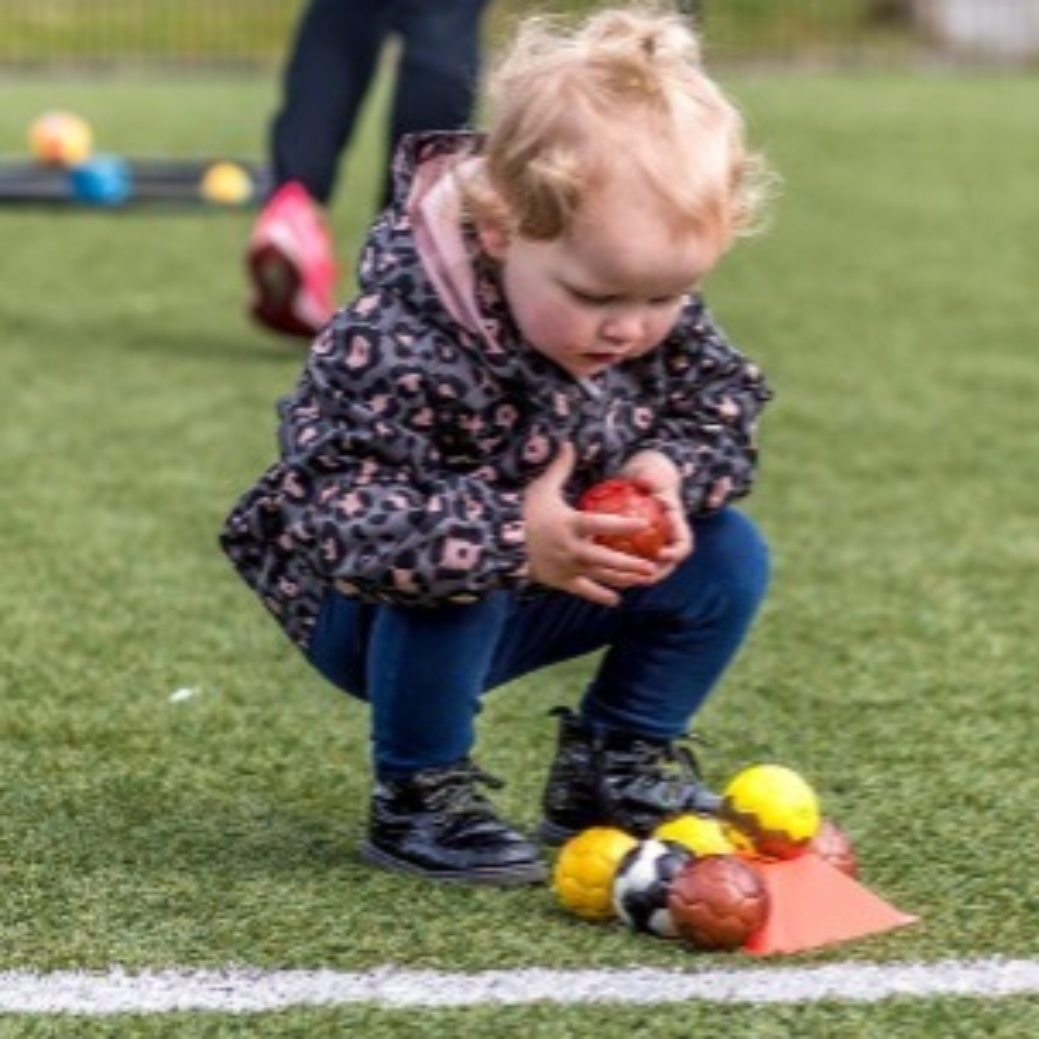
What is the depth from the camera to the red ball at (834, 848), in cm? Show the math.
Opposite edges: (813, 839), (857, 869)
Actual size parallel to the image plane ≈ 4.5 cm
Apparent size = √((857 - 813)² + (869 - 839)²) = 53 px
Focal length ≈ 5660 px
Distance = focal length × actual size / apparent size = 5660 × 4.5 / 53 = 480.6 cm
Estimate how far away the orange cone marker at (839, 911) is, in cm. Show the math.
Opposite edges: (746, 945), (915, 920)
Actual size parallel to the image plane ≈ 14.0 cm
Apparent size = √((915 - 746)² + (945 - 920)²) = 171 px
Distance = focal length × actual size / apparent size = 5660 × 14.0 / 171 = 463.4 cm
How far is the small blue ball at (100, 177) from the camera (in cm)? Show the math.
Opposite edges: (68, 180), (130, 181)
Actual size parallel to the image plane ≈ 11.0 cm
Apparent size = √((130 - 68)² + (181 - 180)²) = 62 px
Distance = focal length × actual size / apparent size = 5660 × 11.0 / 62 = 1004.2 cm
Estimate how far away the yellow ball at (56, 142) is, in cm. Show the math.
Opposite edges: (28, 138), (93, 138)
Actual size parallel to the image plane ≈ 12.1 cm
Apparent size = 93 - 28 = 65 px
Distance = focal length × actual size / apparent size = 5660 × 12.1 / 65 = 1053.6 cm
